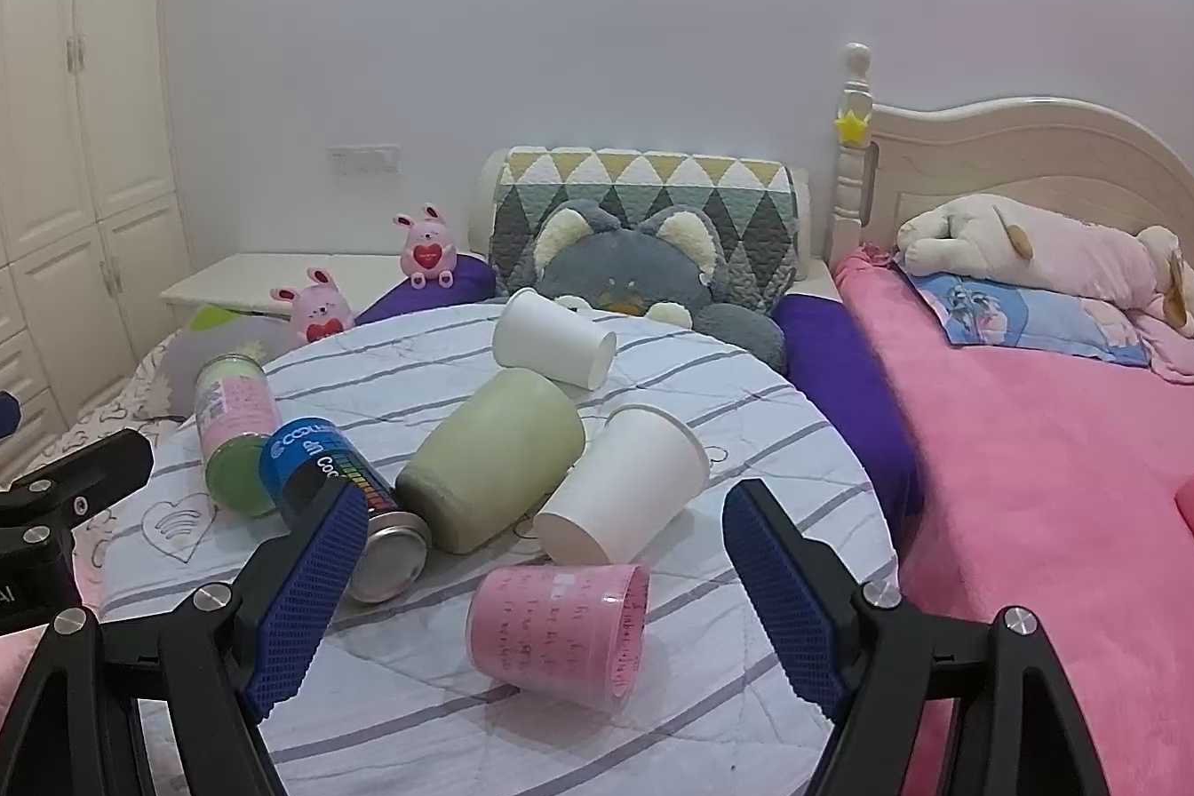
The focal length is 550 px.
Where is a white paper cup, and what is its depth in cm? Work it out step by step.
Position in the image: (624, 489)
Opposite edges: (576, 462), (664, 526)
Apparent size = √((664 − 576)² + (526 − 462)²) = 109 px
Actual size ≈ 5.9 cm
Distance from the camera = focal length × actual size / apparent size = 550 × 5.9 / 109 = 29.8 cm
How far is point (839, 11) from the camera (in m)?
0.932
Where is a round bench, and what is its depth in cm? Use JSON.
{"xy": [518, 784], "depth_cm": 17.2}
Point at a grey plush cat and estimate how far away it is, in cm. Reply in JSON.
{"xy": [624, 267], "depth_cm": 100.8}
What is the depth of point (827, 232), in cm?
116.0
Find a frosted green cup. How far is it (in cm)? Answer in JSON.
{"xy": [496, 458], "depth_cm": 29.5}
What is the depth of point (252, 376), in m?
0.377
